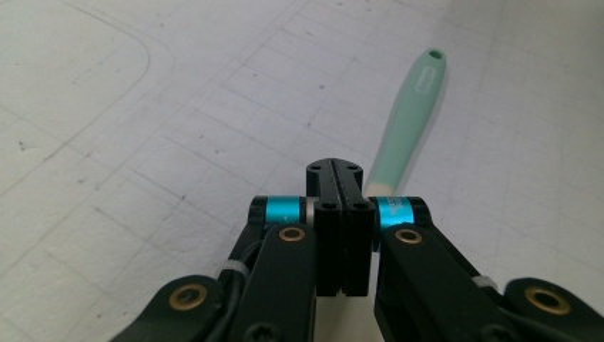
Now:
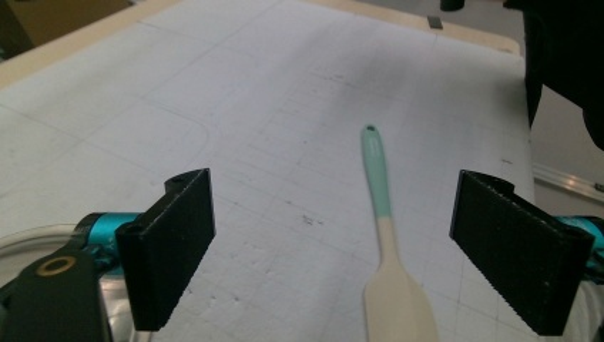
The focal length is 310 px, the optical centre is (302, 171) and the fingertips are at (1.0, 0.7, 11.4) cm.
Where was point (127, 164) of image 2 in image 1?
out of view
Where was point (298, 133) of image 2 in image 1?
[311, 69]
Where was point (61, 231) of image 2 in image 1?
out of view
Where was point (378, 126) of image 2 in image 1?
[445, 52]
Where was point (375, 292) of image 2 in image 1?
out of view
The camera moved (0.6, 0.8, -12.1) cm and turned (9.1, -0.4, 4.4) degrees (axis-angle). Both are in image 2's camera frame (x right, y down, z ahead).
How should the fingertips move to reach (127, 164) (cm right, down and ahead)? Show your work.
Match in image 1: out of view, so can't triangulate
Estimated depth ≈ 25.7 cm
Right of the camera = (x - centre x) · depth / focal length = (127 - 302) · 25.7 / 310 = -14.5 cm
Down from the camera = (y - centre y) · depth / focal length = (164 - 171) · 25.7 / 310 = -0.6 cm
Offset = (right, down, depth) - fingertips = (-14.5, -0.6, 25.7) - (1.0, 0.7, 11.4) = (-15.5, -1.3, 14.3) cm
Is that point where the fingertips would close? no
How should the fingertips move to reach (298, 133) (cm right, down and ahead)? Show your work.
Match in image 1: (311, 69)
Lens distortion: small
With the camera's turn undone = (311, 69) rotated by (-9.1, 0.4, -4.4) degrees = (307, 121)
Shift in y = 121 - 133 = -12 px
Pixels from centre = 121 - 171 = -50 px
Depth = (focal length · move down - pixels from centre · move ahead) / shift = (310 · 0.8 - (-50) · (-12.1)) / (-12) = (248 - 605) / (-12) = -357 / (-12) = 29.8 cm
Right of the camera = (x - centre x) · depth / focal length = (298 - 302) · 29.8 / 310 = -0.4 cm
Down from the camera = (y - centre y) · depth / focal length = (133 - 171) · 29.8 / 310 = -3.7 cm
Offset = (right, down, depth) - fingertips = (-0.4, -3.7, 29.8) - (1.0, 0.7, 11.4) = (-1.4, -4.4, 18.4) cm
Is that point where the fingertips would close? no
